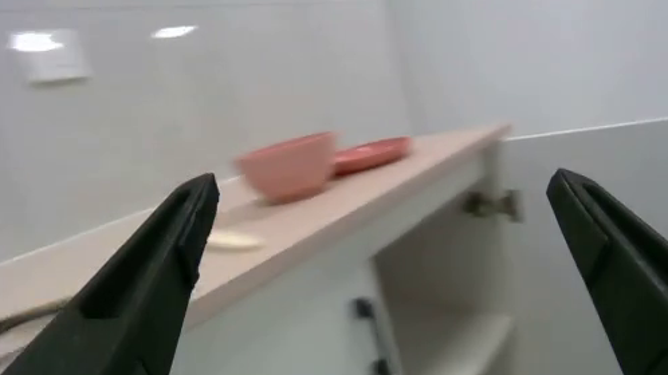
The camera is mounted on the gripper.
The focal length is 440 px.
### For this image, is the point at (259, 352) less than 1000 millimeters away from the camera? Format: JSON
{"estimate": true}

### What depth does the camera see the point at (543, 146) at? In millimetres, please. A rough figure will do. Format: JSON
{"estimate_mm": 716}

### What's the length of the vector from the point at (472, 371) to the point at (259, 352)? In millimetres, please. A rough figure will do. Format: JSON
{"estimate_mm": 457}

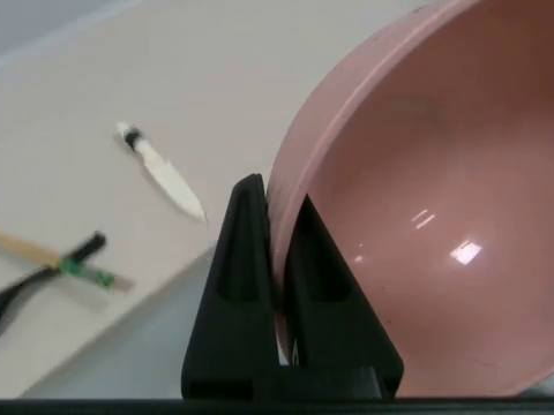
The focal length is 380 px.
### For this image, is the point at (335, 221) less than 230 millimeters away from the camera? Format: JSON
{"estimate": true}

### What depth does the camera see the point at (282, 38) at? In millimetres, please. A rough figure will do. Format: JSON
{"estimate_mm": 634}

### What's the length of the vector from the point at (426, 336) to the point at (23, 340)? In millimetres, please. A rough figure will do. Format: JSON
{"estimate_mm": 348}

